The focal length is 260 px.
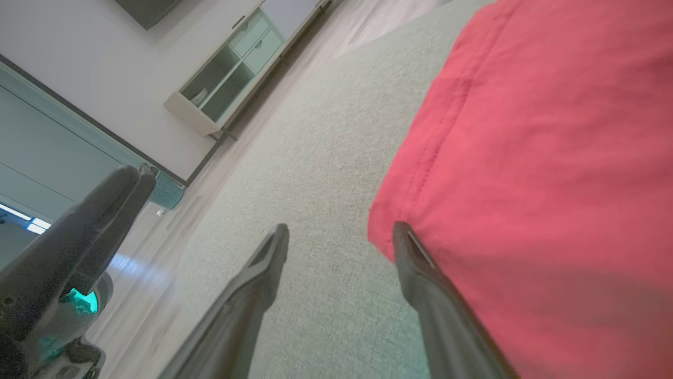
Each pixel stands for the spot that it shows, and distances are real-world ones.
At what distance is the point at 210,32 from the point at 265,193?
2.425 m

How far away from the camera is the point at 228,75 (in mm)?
1935

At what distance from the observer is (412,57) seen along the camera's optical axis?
24.9 cm

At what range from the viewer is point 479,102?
98 mm

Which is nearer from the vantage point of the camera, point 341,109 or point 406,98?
point 406,98

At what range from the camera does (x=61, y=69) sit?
1.546 metres

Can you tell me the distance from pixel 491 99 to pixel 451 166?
27 mm

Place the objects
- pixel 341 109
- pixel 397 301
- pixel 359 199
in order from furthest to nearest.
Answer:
pixel 341 109 → pixel 359 199 → pixel 397 301

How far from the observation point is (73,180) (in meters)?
1.868

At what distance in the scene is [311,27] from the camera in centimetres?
277.0

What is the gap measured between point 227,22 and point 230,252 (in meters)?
2.546

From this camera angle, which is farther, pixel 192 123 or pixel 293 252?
pixel 192 123

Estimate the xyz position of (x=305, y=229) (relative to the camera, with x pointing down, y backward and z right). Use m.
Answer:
(0.015, -0.213, -0.026)

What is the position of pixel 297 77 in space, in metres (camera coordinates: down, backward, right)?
(-1.007, -1.956, -0.301)

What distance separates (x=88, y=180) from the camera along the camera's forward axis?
192.4cm

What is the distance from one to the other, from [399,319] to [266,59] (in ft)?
7.940

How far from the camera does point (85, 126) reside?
1.831 m

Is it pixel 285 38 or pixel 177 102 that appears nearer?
pixel 177 102

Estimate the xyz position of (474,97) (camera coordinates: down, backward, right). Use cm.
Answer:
(-4.4, -10.0, 5.4)

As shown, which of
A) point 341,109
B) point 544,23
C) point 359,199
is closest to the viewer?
point 544,23

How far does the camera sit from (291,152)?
0.310 meters

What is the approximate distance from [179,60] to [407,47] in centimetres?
231.3

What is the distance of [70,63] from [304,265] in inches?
94.14
